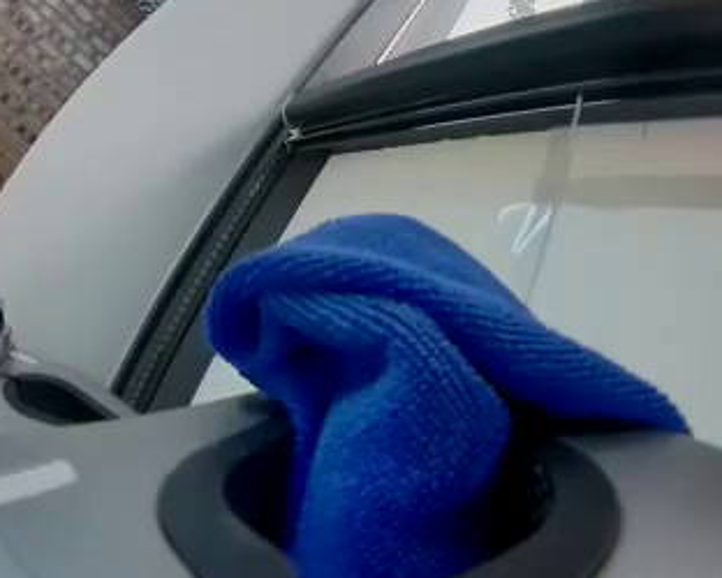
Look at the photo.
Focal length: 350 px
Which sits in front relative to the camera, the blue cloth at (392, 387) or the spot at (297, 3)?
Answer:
I'd say the blue cloth at (392, 387).
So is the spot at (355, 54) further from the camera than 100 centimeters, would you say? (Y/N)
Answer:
N.
